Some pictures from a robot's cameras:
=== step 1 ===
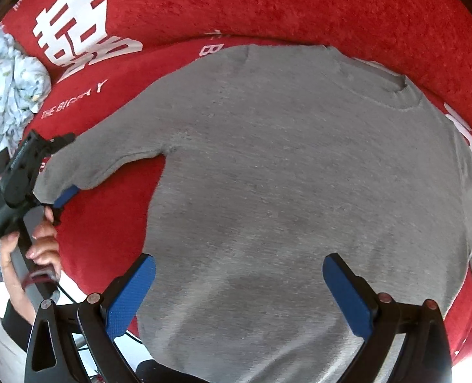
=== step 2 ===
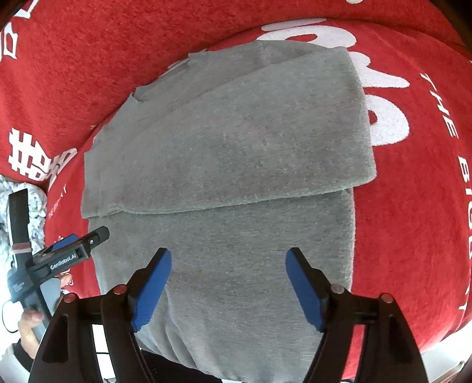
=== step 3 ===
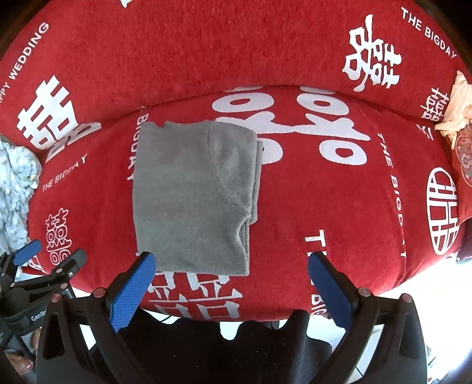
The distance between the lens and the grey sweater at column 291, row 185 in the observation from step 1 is 164mm.
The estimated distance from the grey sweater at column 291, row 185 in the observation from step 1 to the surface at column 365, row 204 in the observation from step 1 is 73mm.
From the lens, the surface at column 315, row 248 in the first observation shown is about 156mm away.
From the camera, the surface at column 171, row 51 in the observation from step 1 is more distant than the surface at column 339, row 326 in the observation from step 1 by 99mm.
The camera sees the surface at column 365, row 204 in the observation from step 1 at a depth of 153mm.
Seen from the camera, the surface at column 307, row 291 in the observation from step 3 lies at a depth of 284mm.
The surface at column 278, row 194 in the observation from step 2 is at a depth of 154mm.
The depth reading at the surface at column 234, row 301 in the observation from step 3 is 296mm.
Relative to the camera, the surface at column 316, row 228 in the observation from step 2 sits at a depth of 143mm.
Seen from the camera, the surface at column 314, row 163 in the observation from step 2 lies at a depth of 145mm.
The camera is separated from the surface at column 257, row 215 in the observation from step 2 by 164mm.
